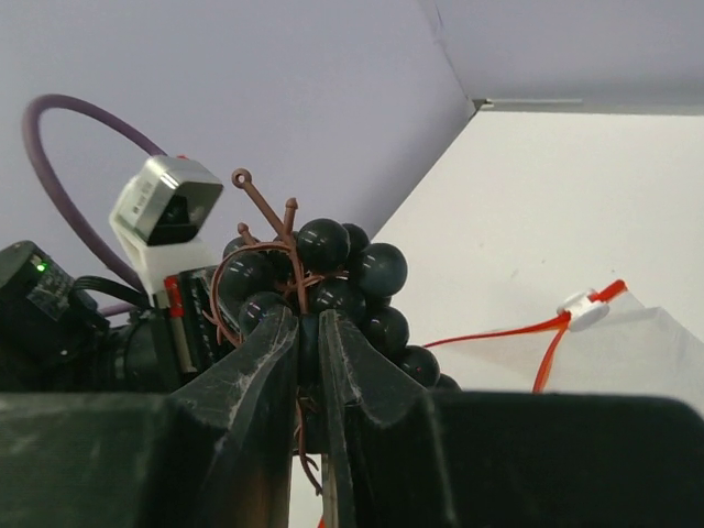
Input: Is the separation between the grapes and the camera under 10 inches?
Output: yes
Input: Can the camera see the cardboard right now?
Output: no
